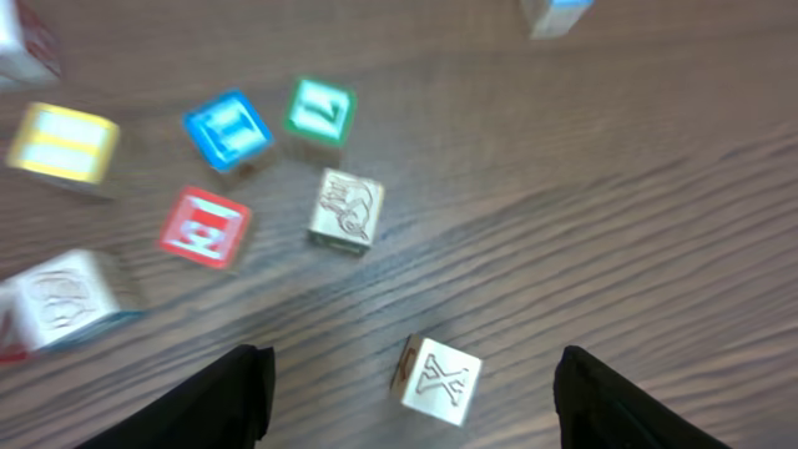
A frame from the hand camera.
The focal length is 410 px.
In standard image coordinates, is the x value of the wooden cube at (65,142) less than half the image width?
yes
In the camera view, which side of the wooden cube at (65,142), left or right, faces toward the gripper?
right
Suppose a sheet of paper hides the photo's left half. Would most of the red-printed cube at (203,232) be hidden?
yes
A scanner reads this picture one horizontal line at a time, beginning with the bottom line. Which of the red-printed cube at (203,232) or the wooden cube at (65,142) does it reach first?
the red-printed cube
